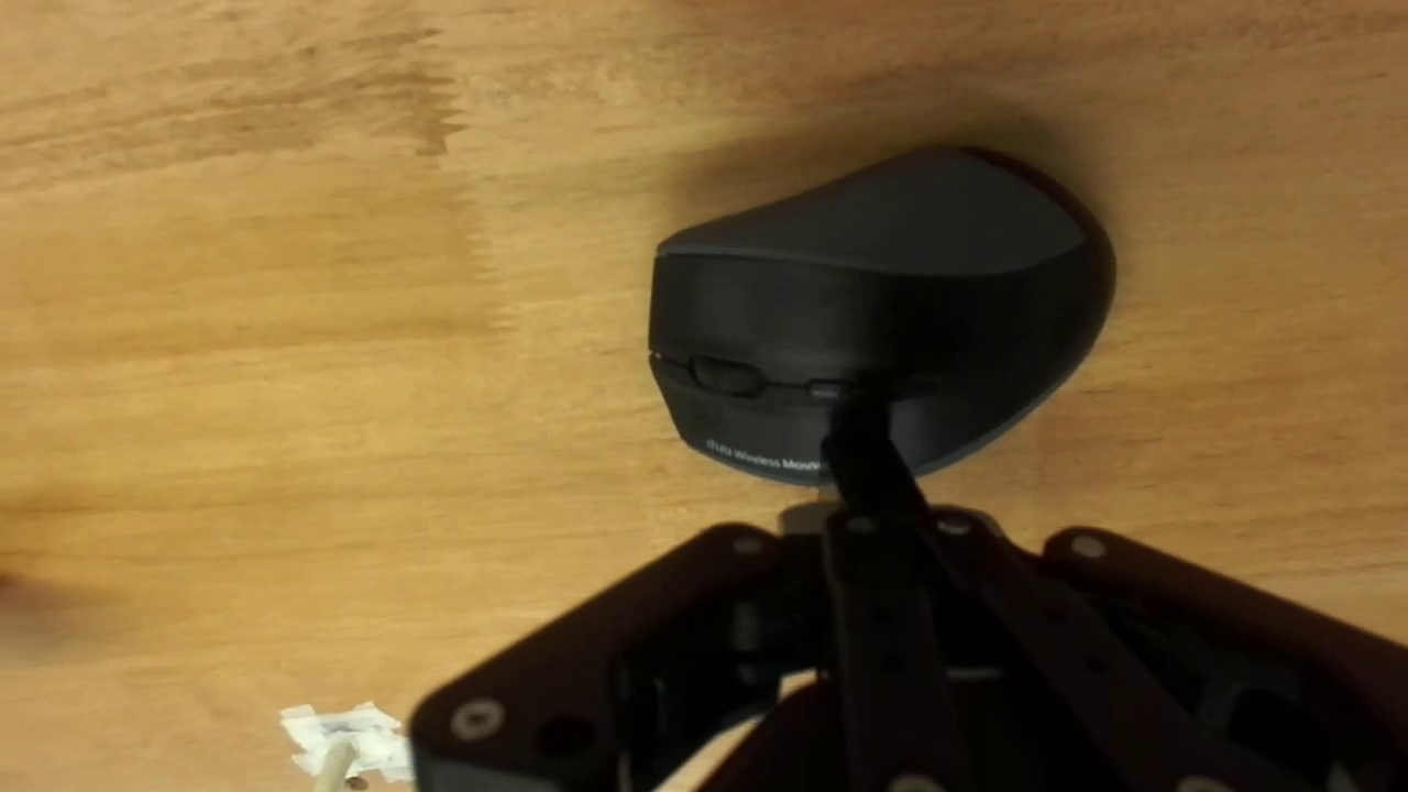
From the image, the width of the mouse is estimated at 63 millimetres.
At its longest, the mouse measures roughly 98 millimetres.
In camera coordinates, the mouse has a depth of 160 millimetres.
